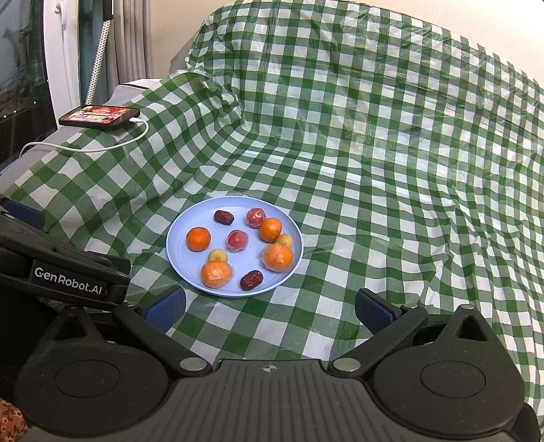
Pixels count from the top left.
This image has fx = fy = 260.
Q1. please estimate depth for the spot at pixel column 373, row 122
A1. 61.5 cm, roughly.

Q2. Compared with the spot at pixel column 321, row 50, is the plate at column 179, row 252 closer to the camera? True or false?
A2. true

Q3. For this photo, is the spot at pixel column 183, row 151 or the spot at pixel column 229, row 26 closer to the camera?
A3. Pretty sure it's the spot at pixel column 183, row 151.

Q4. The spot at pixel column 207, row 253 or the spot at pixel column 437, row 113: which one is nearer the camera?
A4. Should be the spot at pixel column 207, row 253.

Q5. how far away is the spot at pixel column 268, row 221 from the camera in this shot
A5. Its depth is about 40.4 cm.

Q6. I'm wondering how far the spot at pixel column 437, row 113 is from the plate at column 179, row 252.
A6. The distance is about 69.9 cm.

